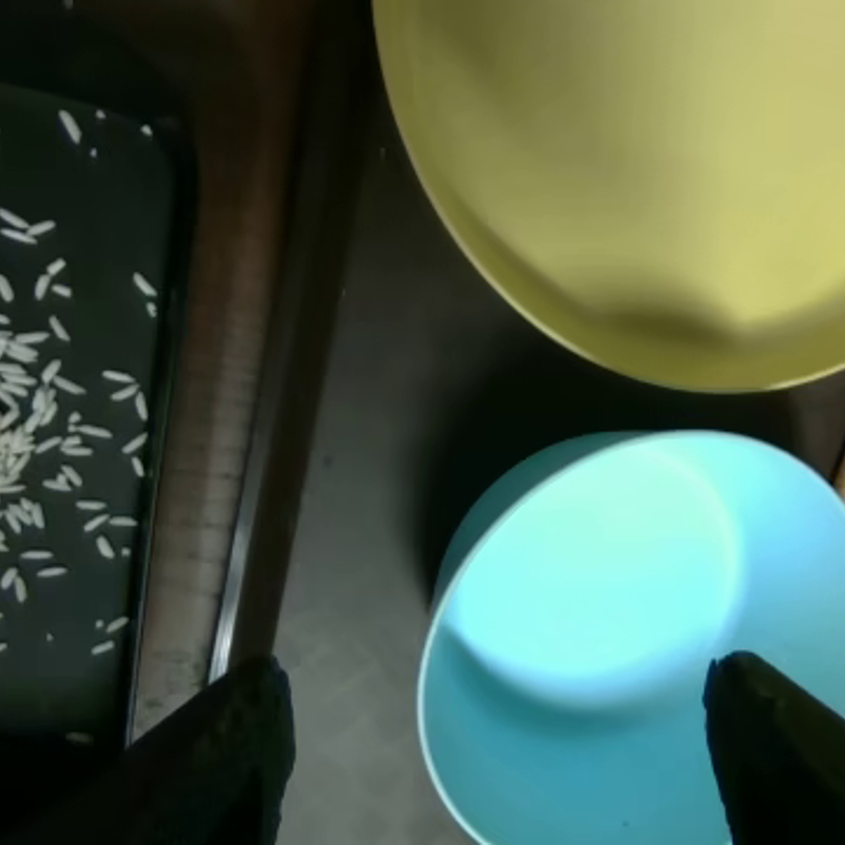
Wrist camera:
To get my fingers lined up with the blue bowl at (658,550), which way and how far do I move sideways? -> It's 4.9cm to the right.
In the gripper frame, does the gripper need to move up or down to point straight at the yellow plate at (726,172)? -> It's up in the gripper's frame.
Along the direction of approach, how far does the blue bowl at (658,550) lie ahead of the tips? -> Roughly 11.6cm.
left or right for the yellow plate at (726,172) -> It's right for the yellow plate at (726,172).
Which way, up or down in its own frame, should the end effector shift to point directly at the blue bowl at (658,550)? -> The gripper should go down.
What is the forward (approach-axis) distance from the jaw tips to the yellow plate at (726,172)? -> Around 14.5cm to go.
